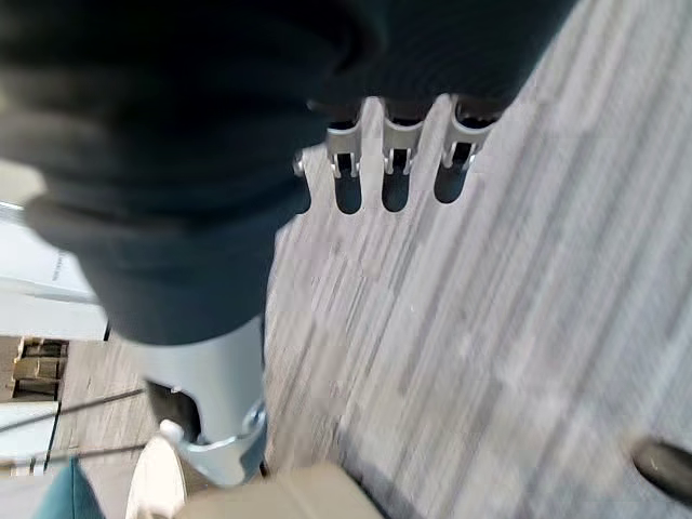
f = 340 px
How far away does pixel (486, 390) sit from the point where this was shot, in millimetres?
624

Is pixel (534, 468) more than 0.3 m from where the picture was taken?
yes

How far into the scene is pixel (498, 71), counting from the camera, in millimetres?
64

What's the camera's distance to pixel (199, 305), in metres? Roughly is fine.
0.07

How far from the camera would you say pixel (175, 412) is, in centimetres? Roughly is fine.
12

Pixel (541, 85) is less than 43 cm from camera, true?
no

